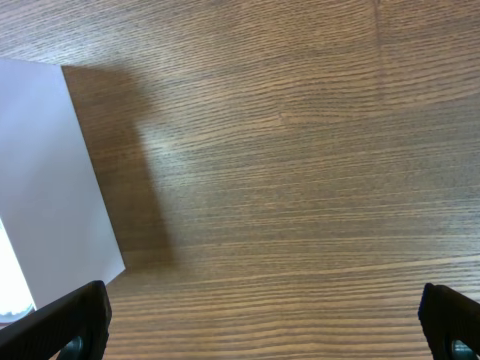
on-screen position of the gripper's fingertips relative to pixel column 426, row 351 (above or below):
Above
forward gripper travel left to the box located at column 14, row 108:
14.8 centimeters
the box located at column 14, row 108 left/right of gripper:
Left
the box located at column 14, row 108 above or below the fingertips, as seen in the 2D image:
Above
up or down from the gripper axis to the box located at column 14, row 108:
Up
